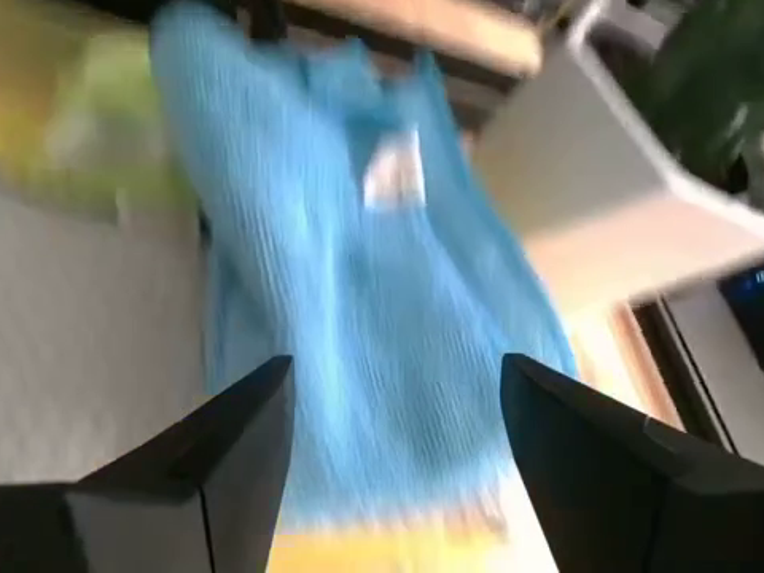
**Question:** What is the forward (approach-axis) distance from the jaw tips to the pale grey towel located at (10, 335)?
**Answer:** Approx. 1.5 centimeters

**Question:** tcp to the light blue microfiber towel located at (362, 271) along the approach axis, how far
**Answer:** Approx. 5.0 centimeters

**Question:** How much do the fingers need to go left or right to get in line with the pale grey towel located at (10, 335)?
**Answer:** Left by 9.3 centimeters

